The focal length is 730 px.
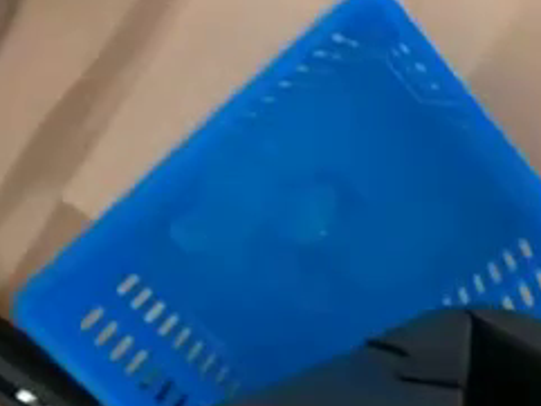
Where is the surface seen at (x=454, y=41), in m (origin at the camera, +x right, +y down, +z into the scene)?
(0.064, -0.056, 0.247)

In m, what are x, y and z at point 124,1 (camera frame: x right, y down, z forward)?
(-0.049, -0.070, 0.263)

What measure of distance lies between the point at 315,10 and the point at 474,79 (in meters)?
0.060

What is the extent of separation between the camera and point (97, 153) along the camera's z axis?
0.916ft

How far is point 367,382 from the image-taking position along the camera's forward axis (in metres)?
0.069

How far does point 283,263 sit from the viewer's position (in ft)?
0.907

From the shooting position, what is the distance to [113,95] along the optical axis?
0.272 m

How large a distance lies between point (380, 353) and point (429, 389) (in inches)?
0.62

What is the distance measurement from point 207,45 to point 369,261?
0.318 ft

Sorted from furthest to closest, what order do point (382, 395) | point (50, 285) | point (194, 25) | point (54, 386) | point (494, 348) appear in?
point (54, 386), point (194, 25), point (50, 285), point (494, 348), point (382, 395)

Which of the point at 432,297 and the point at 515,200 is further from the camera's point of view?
the point at 432,297

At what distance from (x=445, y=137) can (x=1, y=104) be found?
160 millimetres

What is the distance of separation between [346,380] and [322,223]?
0.201 metres

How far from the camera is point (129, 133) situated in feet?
0.903

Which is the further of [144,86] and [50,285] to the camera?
[144,86]

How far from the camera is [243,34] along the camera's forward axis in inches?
10.19

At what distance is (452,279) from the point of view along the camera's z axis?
26.7cm

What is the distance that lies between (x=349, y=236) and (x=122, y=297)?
0.083m

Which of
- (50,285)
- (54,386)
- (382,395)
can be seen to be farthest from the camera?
(54,386)

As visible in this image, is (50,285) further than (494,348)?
Yes

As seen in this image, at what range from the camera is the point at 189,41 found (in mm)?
263

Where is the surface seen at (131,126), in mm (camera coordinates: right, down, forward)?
(-49, -27, 274)

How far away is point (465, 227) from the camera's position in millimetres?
261
